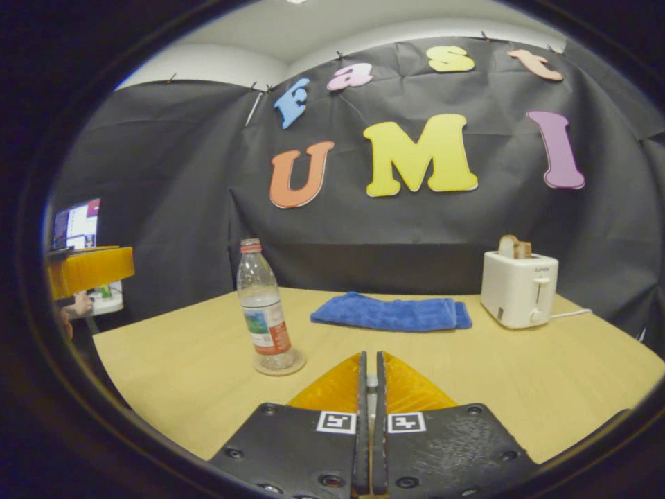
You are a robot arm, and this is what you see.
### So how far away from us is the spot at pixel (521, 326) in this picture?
The range from the camera to the spot at pixel (521, 326) is 30.8 centimetres.

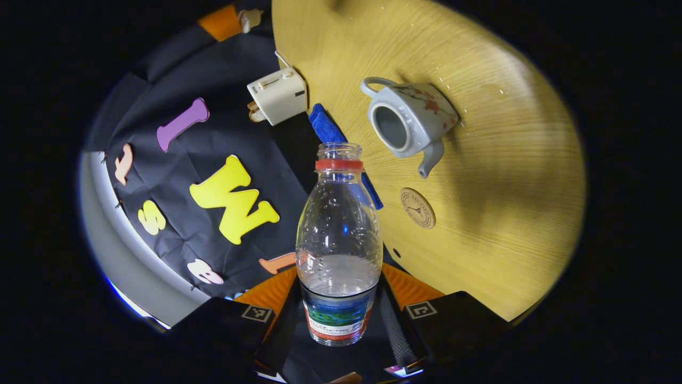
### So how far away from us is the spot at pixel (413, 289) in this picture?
The range from the camera to the spot at pixel (413, 289) is 8.8 centimetres.

